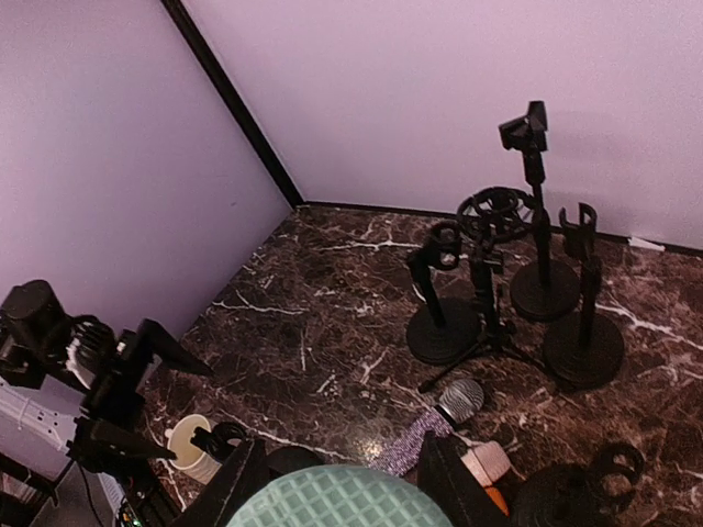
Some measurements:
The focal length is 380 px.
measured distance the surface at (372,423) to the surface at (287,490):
0.45 m
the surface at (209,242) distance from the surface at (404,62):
0.61 m
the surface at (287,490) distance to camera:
0.07 m
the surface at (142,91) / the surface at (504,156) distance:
0.75 m
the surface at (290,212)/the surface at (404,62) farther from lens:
The surface at (290,212)
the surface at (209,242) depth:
0.89 m
